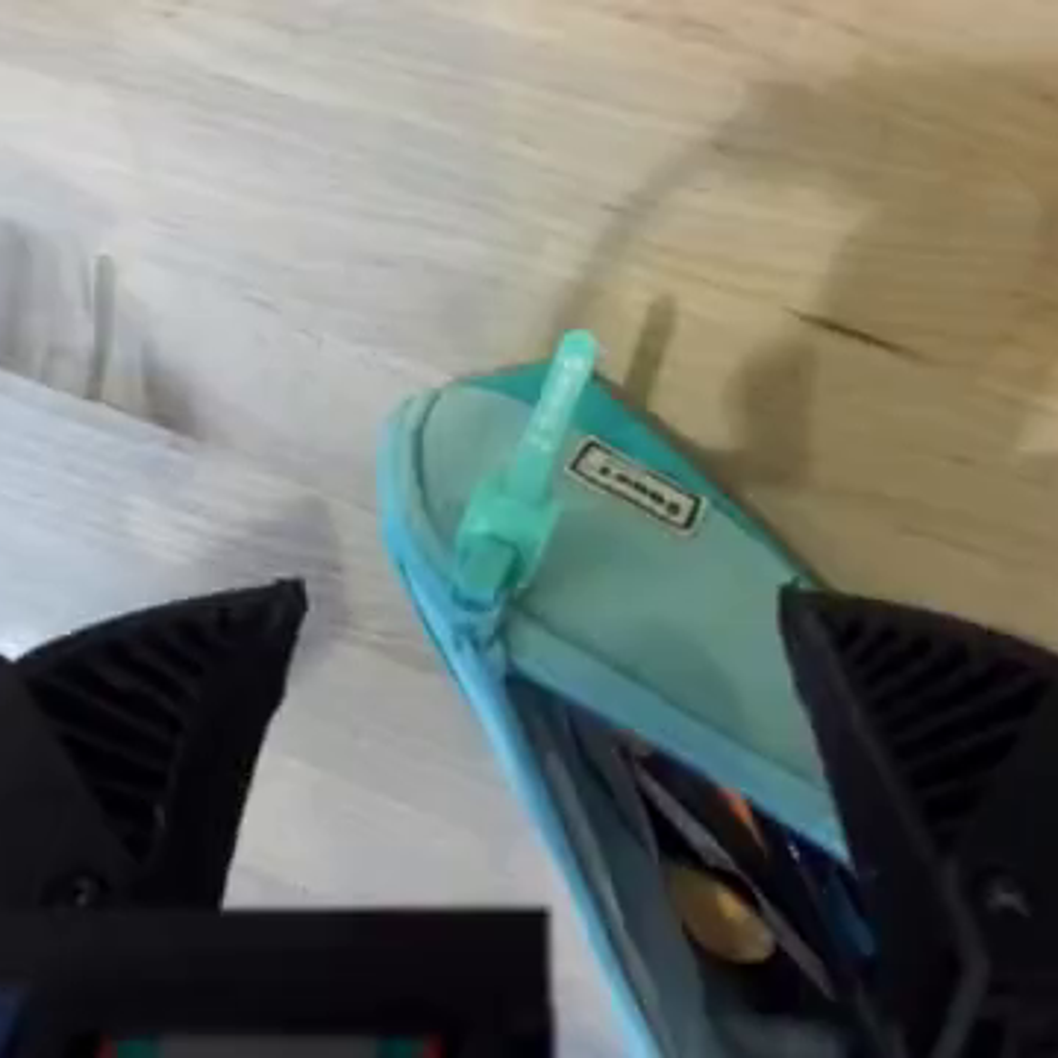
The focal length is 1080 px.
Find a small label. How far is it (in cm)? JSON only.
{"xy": [606, 468], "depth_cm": 26.2}
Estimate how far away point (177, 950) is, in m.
0.113
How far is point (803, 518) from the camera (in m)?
0.293
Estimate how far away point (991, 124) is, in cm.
26.1
